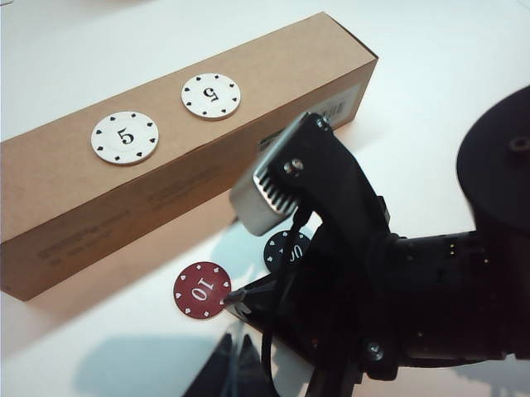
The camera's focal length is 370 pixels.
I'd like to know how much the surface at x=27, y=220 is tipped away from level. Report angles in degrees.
0 degrees
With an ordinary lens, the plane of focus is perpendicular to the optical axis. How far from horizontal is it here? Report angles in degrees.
28 degrees
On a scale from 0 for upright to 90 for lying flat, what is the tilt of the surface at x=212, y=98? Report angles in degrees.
89 degrees
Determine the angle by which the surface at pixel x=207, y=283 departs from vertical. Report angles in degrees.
90 degrees
